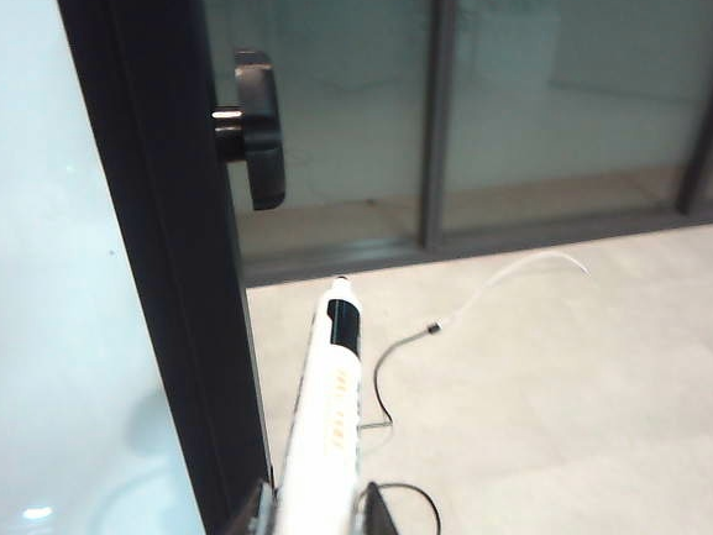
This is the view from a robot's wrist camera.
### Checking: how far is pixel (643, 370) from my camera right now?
162 cm

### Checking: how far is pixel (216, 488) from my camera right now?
26 cm

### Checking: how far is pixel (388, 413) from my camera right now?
151 cm

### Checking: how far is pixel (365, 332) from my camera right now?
177 cm

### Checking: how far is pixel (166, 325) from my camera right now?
20 cm

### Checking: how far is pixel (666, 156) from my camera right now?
207 cm

